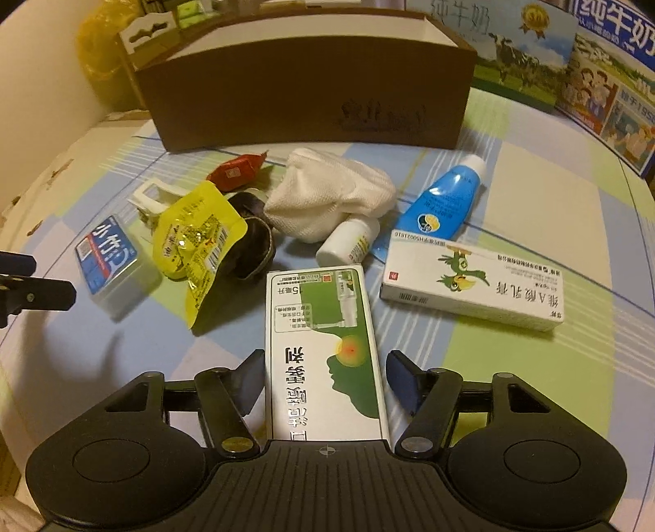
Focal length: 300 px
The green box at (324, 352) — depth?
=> 13.1 cm
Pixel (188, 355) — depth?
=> 18.4 cm
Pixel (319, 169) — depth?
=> 19.5 cm
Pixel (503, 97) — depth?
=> 38.1 cm
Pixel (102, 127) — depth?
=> 108.5 cm
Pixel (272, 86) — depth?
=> 24.8 cm
